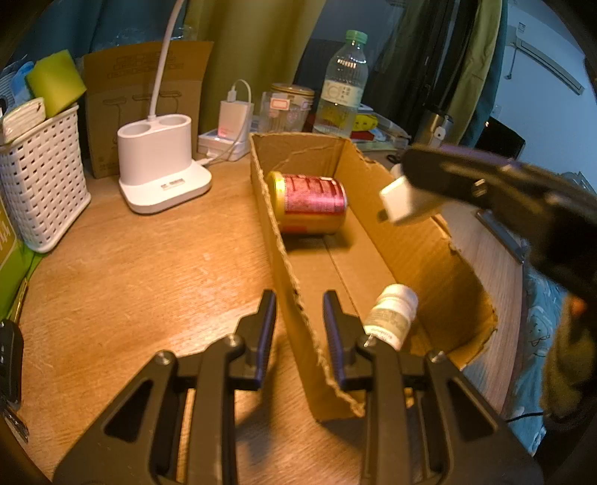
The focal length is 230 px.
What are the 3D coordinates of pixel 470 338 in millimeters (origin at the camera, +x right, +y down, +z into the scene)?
(125, 69, 118)

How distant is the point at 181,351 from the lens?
0.391 ft

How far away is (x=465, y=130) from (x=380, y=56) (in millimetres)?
717

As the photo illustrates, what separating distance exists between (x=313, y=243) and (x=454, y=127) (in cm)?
118.1

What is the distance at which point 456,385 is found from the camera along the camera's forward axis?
51 mm

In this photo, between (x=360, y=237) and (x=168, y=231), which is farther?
(x=360, y=237)

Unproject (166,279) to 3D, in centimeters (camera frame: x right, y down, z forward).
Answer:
(-9.8, 2.8, 15.3)

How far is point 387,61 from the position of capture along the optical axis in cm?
100.4

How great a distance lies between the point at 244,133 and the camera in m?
0.291

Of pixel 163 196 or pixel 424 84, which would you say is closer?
pixel 163 196

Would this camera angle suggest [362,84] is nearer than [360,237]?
No

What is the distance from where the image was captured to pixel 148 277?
0.149m

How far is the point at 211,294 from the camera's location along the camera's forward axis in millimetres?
155

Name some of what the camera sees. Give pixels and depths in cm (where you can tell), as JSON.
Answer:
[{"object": "white USB charger", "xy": [405, 200], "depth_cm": 9.9}, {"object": "white pill bottle", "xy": [391, 315], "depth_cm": 12.7}, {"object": "white basket", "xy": [41, 179]}, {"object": "open cardboard box", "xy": [410, 239], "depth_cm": 18.1}, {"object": "water bottle", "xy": [341, 86]}]

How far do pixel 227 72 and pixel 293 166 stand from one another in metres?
0.240

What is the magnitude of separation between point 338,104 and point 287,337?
31.2 cm

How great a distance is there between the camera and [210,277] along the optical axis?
165mm

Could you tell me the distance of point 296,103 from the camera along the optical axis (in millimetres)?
262
